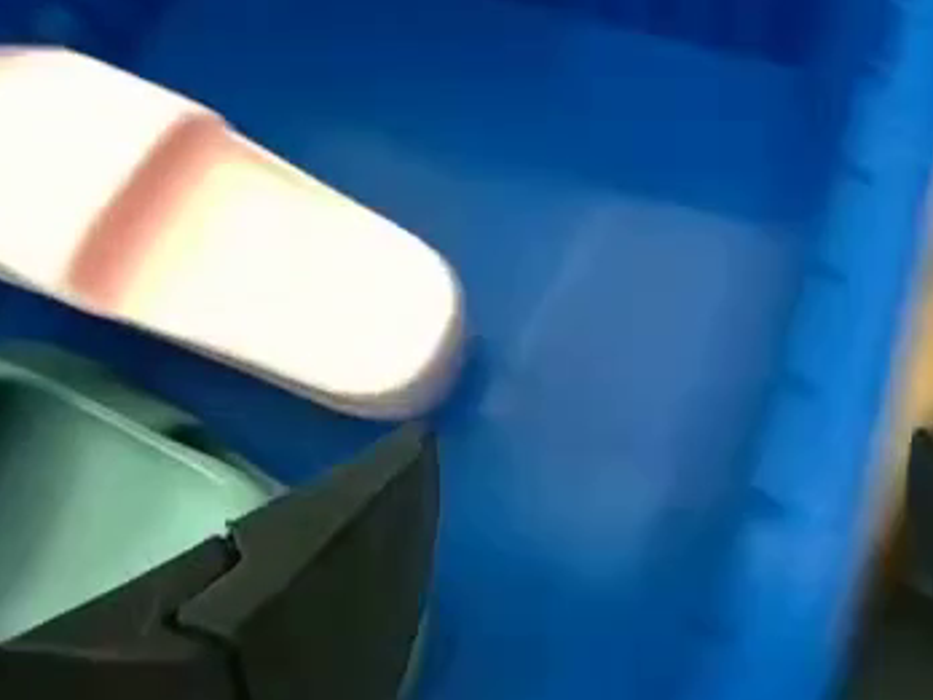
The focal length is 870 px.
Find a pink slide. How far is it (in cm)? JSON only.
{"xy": [68, 178], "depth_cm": 33.1}
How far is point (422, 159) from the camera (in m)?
0.464
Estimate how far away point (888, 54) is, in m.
0.252
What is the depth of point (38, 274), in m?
0.324
